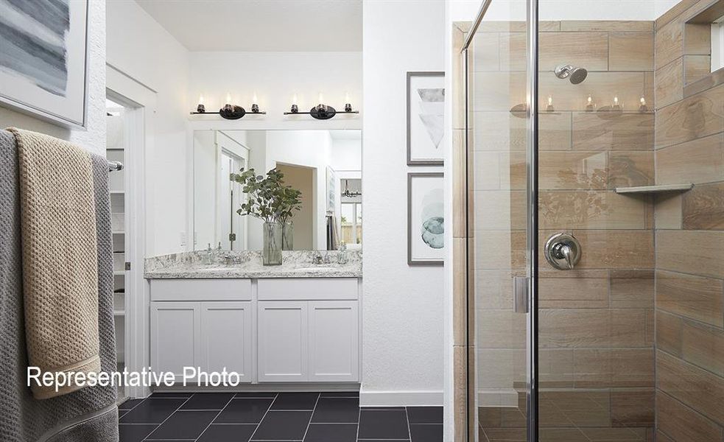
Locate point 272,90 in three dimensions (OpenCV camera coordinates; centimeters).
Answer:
(-71, -104, 365)

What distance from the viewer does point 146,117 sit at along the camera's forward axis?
10.0 feet

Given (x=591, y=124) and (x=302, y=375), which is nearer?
(x=591, y=124)

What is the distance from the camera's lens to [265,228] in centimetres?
353

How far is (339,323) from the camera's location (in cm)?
304

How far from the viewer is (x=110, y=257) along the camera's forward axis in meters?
0.93

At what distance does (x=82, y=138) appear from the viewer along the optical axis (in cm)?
103

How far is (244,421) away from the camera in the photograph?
2645 mm

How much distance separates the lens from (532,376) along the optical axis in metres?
1.19

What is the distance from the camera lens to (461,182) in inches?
72.9

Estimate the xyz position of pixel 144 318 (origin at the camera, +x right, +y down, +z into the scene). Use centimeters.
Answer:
(-144, 65, 304)

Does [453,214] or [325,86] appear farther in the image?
[325,86]

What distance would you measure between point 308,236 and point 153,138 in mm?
1300

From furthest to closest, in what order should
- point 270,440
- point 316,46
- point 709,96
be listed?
point 316,46 → point 270,440 → point 709,96

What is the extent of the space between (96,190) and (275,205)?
8.62ft

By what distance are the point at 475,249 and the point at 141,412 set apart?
7.58 feet

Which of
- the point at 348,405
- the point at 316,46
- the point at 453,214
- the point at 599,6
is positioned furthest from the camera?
the point at 316,46

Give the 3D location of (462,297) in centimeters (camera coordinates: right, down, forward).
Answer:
(40, 31, 183)

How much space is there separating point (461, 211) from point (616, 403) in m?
0.96

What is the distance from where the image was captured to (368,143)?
2902mm

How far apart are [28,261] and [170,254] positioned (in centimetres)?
275

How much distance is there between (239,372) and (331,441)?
0.95 metres

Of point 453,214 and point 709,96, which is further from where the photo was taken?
point 453,214
